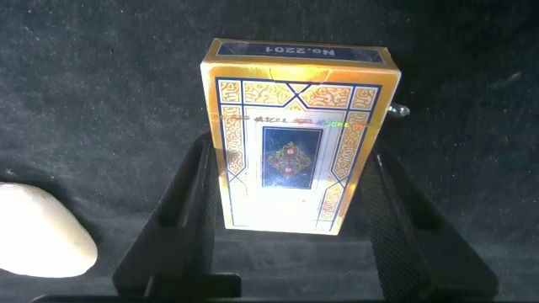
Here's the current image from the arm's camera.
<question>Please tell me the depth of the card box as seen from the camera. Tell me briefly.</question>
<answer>About 11.2 centimeters from the camera.</answer>
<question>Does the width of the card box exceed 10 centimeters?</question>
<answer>nope</answer>
